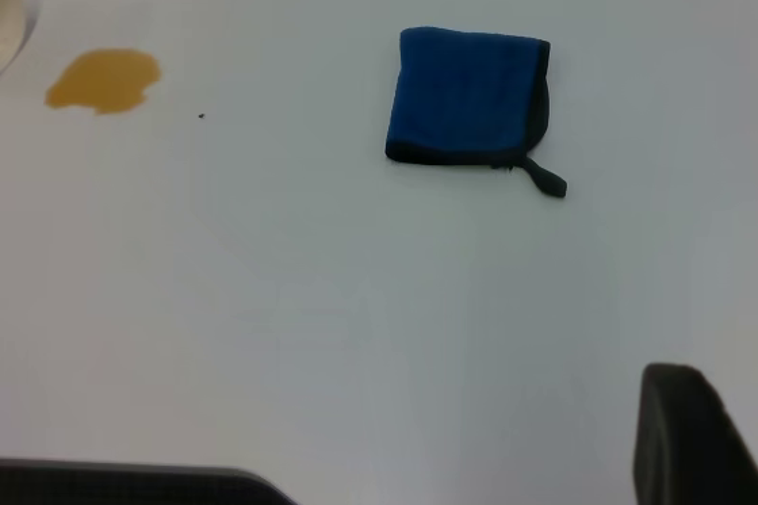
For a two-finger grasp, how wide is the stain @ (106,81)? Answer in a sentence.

The stain @ (106,81) measures 7.1 cm across.

